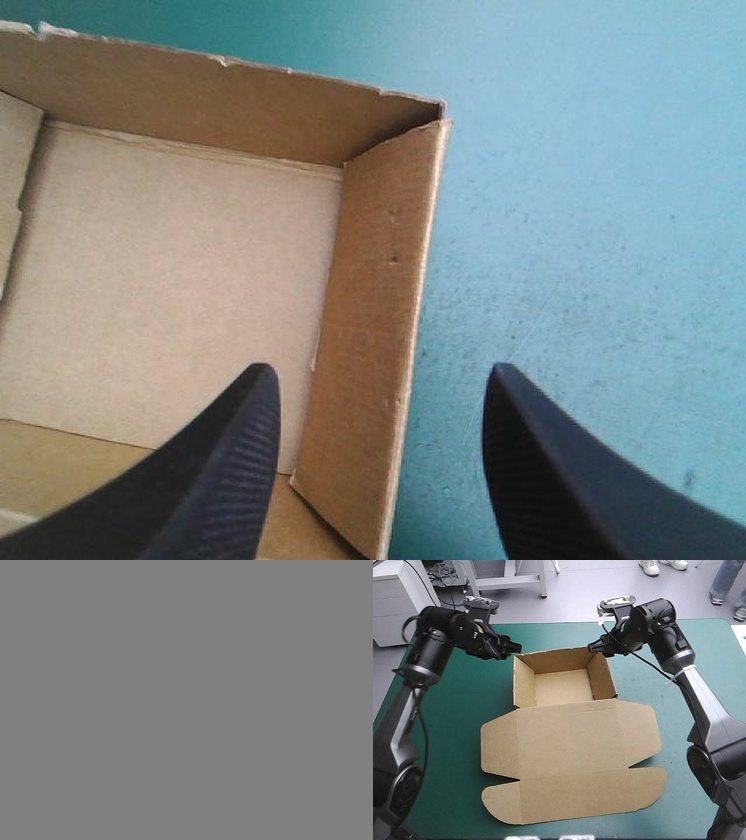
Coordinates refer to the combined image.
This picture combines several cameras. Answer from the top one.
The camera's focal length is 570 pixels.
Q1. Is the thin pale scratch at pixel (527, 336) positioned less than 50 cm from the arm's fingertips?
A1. yes

